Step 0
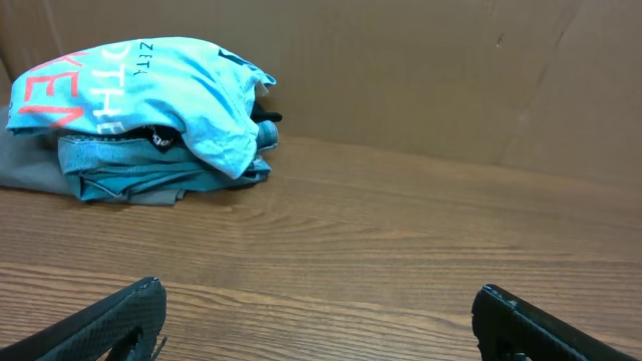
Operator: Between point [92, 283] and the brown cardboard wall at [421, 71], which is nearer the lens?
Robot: Point [92, 283] is the nearer one.
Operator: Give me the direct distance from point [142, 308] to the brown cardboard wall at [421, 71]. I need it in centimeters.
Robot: Straight line: 55.4 centimeters.
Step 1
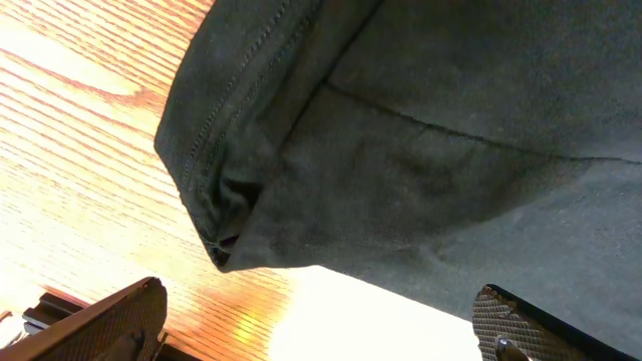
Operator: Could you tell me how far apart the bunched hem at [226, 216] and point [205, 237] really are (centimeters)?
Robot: I'd say 2.0 centimeters.
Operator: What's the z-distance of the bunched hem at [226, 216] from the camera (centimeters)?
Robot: Maybe 16.0 centimeters.
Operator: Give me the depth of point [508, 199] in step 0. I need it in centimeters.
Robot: Around 52.5 centimeters.
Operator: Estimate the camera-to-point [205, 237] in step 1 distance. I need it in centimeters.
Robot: I'd estimate 16.8 centimeters.
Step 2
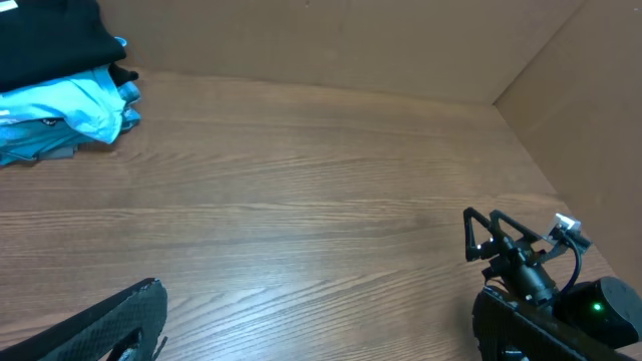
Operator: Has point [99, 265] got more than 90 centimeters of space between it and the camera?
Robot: no
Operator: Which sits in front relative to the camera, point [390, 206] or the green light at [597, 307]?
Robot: The green light at [597, 307] is nearer.
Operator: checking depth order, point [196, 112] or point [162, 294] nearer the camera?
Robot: Point [162, 294] is closest.
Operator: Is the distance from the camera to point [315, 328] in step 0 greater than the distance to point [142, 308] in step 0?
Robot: yes
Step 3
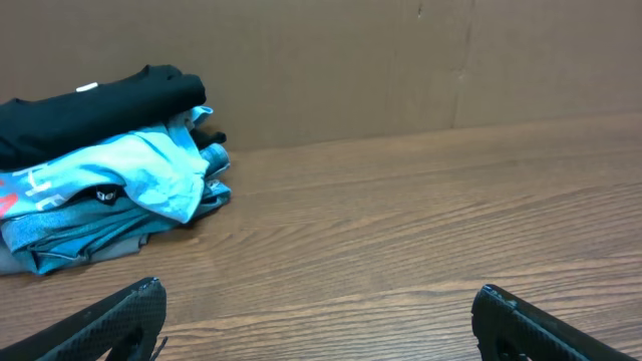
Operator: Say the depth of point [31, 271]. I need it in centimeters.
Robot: The depth is 35.2 centimeters.
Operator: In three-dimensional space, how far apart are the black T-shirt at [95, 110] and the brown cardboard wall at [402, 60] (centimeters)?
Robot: 46.8 centimeters or so.
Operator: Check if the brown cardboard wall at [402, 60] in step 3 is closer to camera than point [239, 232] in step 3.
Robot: no
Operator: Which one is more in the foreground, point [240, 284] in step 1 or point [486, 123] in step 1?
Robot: It's point [486, 123] in step 1.
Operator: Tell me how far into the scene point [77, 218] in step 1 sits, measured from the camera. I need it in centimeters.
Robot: 19.4 centimeters from the camera.
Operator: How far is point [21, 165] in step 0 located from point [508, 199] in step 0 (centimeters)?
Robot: 65.6 centimeters
